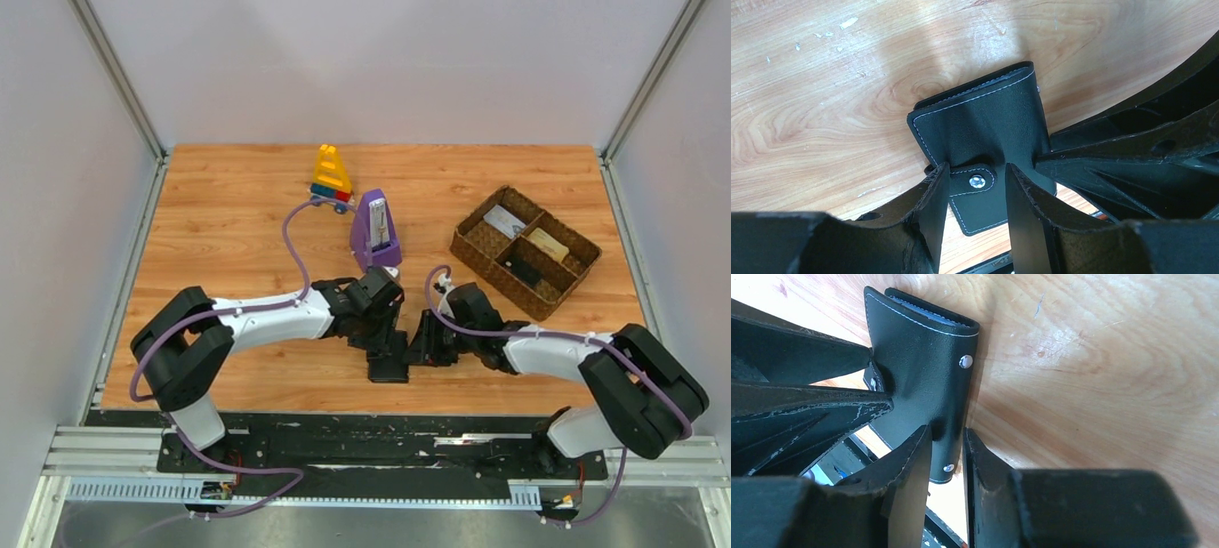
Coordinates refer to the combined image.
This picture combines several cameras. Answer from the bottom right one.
Q1. State whether the card holder at column 917, row 364 appears left or right of the gripper.
A1. Left for the card holder at column 917, row 364.

Q2. Distance from the jaw tips to the card holder at column 917, row 364 along the approach axis?
A2. It's 20 mm.

